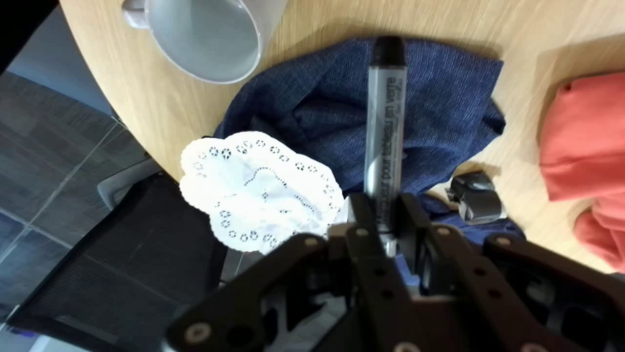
The point at (185, 263) to the point at (583, 200), how far? Answer in mm. Number only.
918

Tell me the distance from the viewpoint to the mug near (205, 39). Answer in mm. Number only.
306

Estimate depth: the point at (6, 183). Answer in mm. Number only.
2246

the depth at the marker near (385, 132)? Answer in mm. Number only.
155

depth of the point at (52, 70)
Answer in mm. Number only.
817

